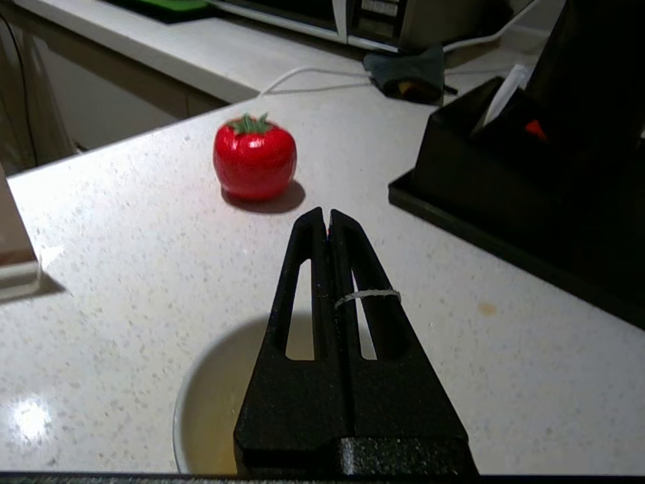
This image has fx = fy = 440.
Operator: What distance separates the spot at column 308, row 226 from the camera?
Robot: It's 0.116 m away.
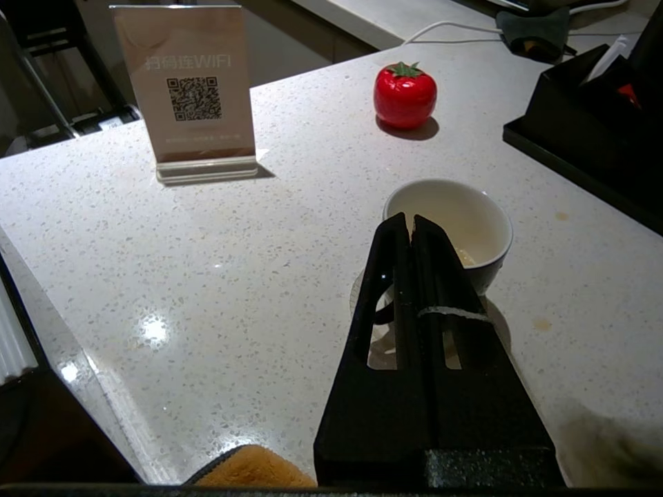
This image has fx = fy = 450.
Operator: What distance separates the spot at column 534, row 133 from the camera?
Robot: It's 0.523 m away.
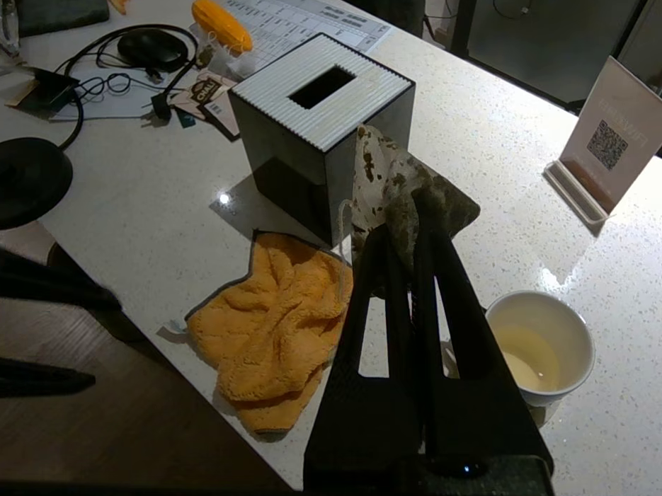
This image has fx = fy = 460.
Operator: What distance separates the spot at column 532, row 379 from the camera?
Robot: It's 0.413 m away.
